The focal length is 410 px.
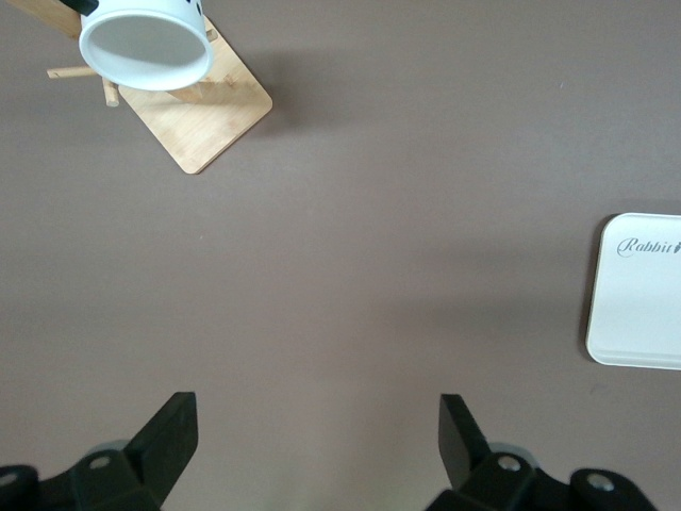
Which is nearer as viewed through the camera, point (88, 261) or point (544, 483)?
point (544, 483)

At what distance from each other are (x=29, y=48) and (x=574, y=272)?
838mm

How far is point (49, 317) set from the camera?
0.634 meters

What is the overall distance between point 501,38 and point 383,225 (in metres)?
0.295

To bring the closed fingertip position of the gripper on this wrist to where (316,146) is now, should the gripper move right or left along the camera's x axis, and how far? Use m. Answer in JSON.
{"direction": "left", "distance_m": 0.028}

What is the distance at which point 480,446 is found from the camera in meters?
0.116

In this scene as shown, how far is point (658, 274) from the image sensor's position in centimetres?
57.9

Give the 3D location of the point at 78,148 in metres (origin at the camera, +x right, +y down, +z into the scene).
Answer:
(-0.388, -0.163, 0.597)

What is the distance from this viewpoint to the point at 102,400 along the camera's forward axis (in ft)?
2.130

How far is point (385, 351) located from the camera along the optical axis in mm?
618

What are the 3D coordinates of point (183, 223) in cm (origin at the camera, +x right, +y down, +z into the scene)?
(-23.6, -5.4, 60.5)

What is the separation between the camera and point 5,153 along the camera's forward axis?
60.2 centimetres

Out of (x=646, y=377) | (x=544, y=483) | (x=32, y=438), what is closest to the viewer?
(x=544, y=483)

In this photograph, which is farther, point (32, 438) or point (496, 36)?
point (32, 438)

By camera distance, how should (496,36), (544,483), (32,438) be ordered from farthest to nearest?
(32,438), (496,36), (544,483)

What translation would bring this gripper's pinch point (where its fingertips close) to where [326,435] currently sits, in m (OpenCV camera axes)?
(-0.017, 0.212, 0.476)

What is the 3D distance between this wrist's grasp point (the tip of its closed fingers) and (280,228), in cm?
45.6

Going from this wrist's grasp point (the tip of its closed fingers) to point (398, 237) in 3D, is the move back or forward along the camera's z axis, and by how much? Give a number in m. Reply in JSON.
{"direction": "forward", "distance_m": 0.429}

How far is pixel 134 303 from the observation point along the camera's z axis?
62.5cm

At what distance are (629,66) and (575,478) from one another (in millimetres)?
636

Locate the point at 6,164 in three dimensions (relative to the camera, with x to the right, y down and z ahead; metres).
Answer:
(-0.498, -0.141, 0.604)

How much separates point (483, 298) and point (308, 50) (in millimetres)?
428

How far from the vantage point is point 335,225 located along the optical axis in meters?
0.595

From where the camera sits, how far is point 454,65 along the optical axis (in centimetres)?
55.7

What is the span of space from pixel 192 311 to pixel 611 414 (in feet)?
2.136

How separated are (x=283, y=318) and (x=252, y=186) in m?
0.199

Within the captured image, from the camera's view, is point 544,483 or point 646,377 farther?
point 646,377
